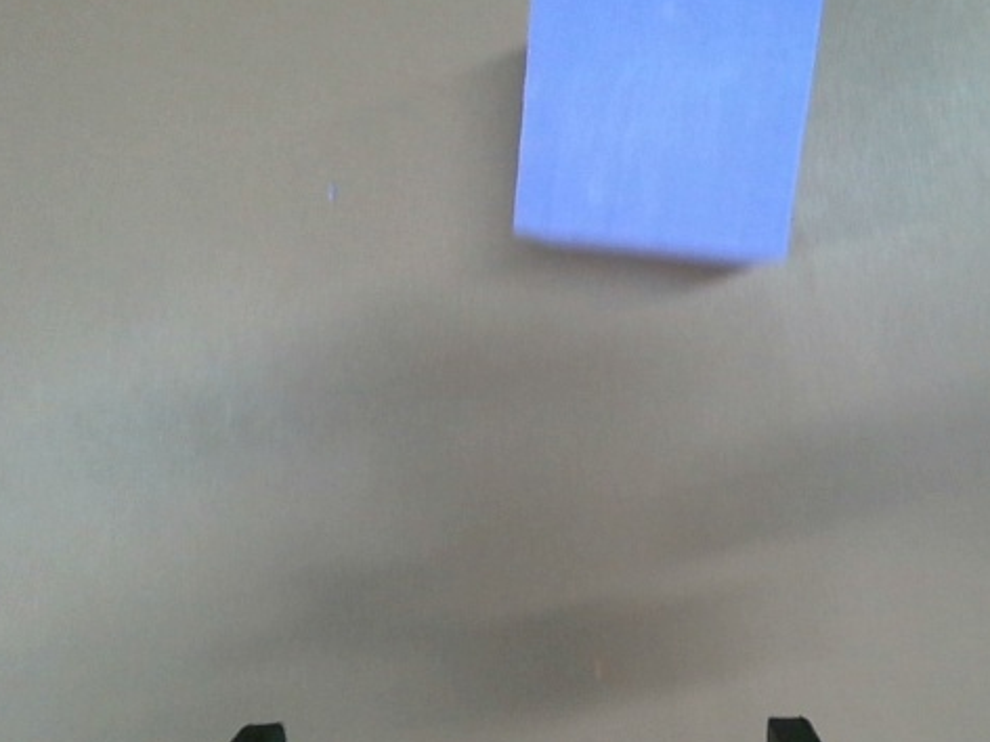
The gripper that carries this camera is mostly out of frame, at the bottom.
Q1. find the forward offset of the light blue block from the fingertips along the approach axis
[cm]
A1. 2.8

